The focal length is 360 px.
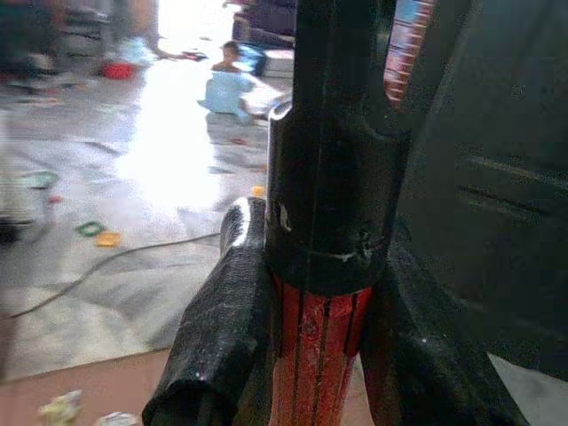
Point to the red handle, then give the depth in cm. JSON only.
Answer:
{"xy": [320, 356], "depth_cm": 7.6}

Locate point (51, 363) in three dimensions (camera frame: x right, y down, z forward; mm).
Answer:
(-567, 367, 870)

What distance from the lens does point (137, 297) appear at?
3.533 feet

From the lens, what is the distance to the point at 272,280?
6.7cm

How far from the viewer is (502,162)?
84.2 centimetres

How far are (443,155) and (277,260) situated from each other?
89.6 centimetres

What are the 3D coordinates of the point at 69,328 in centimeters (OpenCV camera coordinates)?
(-57.2, 31.1, 95.2)

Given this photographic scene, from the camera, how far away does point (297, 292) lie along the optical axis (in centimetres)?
6.7

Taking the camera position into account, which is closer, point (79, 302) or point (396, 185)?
point (396, 185)

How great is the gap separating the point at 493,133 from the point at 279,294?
0.909 metres

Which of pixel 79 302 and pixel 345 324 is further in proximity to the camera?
pixel 79 302

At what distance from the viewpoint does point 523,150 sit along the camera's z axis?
82.2 cm

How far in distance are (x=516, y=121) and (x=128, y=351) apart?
1085 millimetres

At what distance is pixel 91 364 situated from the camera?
2.910 feet

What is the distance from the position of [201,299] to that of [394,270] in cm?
3.6

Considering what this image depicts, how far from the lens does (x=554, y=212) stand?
2.813ft

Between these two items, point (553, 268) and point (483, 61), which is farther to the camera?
point (553, 268)

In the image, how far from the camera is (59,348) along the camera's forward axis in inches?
35.61
